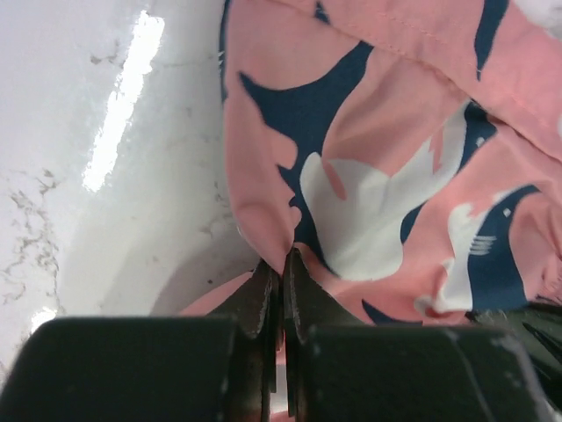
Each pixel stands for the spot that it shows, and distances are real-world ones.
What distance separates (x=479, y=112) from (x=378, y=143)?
5.3 centimetres

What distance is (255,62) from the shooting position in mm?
135

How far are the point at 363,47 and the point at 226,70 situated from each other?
58 mm

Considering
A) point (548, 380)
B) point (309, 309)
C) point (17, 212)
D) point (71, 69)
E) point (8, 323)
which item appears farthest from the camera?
point (548, 380)

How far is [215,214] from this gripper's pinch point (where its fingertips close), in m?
0.043

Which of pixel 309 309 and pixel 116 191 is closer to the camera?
pixel 309 309

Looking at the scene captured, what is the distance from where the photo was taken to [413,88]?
15.2cm

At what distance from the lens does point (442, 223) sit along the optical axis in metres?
0.178

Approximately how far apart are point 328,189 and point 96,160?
0.102 metres

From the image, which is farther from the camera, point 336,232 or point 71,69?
point 336,232

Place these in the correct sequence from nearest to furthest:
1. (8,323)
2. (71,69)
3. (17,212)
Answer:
1. (71,69)
2. (17,212)
3. (8,323)

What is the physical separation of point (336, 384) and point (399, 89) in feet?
0.483

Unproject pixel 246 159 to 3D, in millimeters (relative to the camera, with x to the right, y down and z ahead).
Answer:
(-16, -22, 141)

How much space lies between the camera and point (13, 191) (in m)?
0.142

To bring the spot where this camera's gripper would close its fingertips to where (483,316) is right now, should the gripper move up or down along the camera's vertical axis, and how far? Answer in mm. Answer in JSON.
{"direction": "down", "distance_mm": 45}

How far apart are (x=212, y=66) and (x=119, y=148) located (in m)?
0.051

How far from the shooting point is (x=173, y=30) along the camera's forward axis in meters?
0.127

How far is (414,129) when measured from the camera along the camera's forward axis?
0.159 m

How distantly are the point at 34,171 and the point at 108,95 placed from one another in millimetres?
46

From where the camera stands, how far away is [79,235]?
0.158 meters

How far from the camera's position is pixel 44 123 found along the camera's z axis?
0.434 ft

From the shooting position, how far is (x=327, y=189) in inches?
6.35

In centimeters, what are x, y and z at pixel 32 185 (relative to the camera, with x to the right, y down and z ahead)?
(-10.6, -1.1, 14.3)

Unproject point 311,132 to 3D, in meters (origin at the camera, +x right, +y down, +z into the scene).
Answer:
(0.011, -0.035, 0.151)

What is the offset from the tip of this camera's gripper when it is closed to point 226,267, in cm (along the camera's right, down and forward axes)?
(-3.0, 1.1, 3.8)

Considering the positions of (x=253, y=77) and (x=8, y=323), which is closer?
(x=253, y=77)

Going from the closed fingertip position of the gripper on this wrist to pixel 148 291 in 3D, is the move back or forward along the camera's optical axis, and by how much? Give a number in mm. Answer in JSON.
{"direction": "forward", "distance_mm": 34}
